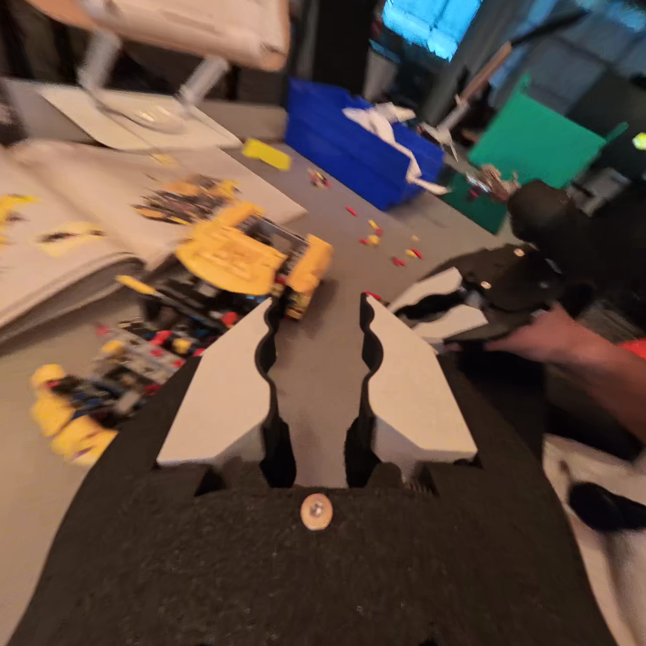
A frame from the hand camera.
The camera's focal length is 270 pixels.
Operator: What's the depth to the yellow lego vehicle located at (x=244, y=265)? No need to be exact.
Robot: 20 cm
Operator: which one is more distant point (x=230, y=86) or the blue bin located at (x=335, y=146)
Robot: Point (x=230, y=86)
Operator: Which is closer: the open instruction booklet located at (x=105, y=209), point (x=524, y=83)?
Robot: The open instruction booklet located at (x=105, y=209)
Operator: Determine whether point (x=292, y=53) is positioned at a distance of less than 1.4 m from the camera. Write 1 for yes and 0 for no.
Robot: 1
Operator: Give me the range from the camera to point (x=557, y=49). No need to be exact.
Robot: 458 cm
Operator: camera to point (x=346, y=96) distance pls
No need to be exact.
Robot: 63 cm
